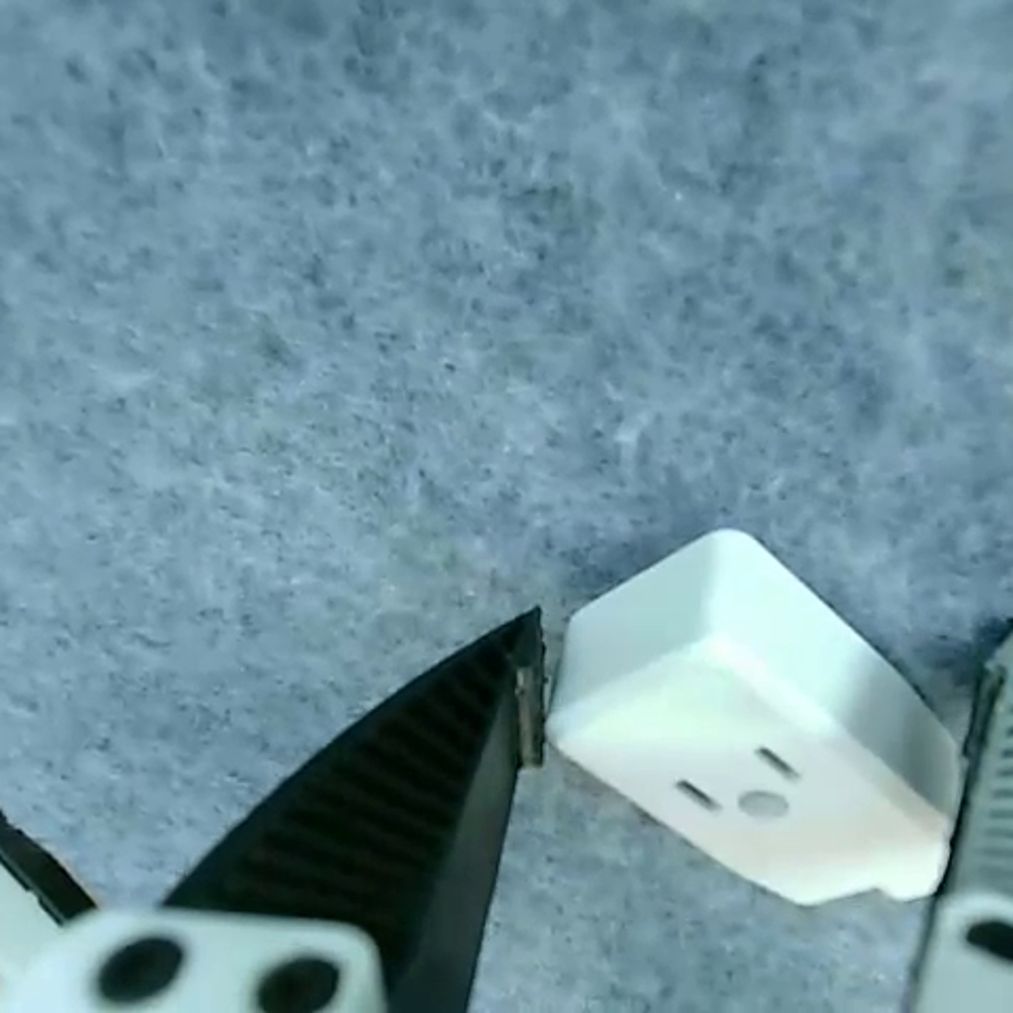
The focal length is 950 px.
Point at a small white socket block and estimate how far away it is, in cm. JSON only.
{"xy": [718, 697], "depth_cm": 10.2}
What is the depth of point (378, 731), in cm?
10.3
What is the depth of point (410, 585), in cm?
13.2
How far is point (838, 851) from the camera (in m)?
0.112
